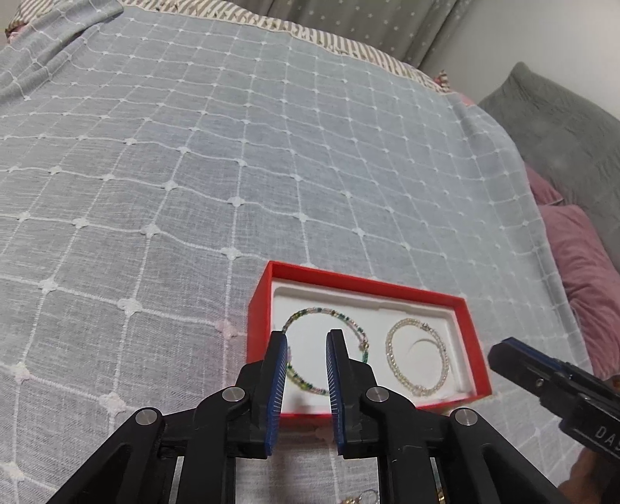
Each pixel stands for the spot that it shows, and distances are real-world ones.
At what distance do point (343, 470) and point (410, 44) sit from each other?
2.37 meters

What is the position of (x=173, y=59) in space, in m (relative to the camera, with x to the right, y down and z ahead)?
(-0.299, -0.440, 0.454)

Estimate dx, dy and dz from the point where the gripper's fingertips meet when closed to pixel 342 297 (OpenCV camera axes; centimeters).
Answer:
(2.2, -0.9, 6.3)

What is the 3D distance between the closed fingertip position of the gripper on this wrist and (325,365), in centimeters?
4.6

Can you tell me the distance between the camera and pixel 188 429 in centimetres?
6.2

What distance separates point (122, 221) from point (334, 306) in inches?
7.50

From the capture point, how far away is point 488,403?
0.23 meters

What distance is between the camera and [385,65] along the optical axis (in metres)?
0.67

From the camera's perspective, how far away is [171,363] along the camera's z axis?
158 mm

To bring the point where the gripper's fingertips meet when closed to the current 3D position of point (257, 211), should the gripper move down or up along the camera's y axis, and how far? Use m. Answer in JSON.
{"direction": "up", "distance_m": 0.083}

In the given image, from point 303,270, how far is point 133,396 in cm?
13.5

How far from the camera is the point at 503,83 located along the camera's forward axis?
1046 mm

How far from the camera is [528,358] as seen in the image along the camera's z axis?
0.12m

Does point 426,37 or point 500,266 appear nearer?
point 500,266

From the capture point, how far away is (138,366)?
0.15m

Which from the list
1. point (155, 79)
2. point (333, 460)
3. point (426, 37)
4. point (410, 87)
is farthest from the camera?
point (426, 37)

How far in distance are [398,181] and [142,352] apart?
467mm

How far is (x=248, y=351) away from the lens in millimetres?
180

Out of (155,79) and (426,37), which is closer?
(155,79)

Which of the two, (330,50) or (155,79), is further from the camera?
(330,50)

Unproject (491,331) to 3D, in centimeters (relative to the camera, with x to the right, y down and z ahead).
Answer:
(23.7, 9.4, 31.0)

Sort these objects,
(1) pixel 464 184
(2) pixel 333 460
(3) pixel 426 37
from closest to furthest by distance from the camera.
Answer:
(2) pixel 333 460 → (1) pixel 464 184 → (3) pixel 426 37

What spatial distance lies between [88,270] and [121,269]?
29 mm

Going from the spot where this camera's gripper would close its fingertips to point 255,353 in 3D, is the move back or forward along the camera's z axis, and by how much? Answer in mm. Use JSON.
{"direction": "forward", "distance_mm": 29}

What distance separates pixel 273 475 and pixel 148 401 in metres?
0.09

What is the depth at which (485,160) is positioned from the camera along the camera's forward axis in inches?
23.36

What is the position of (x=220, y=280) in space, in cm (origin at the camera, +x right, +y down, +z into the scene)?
(-7.0, 1.6, 21.3)
